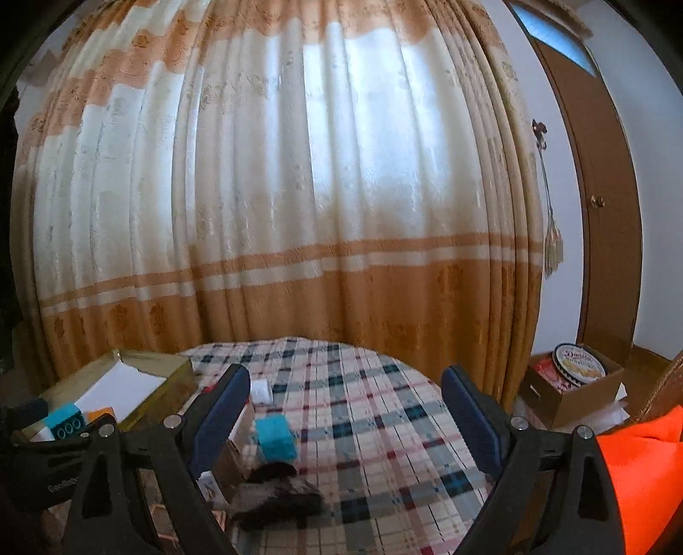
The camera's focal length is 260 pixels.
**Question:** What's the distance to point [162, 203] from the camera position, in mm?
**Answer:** 543 mm

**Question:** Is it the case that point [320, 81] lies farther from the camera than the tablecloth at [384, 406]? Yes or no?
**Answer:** yes

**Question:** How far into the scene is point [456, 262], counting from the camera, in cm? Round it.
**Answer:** 67 cm

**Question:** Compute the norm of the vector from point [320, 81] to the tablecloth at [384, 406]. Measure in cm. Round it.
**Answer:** 73 cm

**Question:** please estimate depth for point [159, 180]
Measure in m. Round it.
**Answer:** 0.52 m

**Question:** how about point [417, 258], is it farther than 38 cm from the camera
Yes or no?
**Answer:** yes

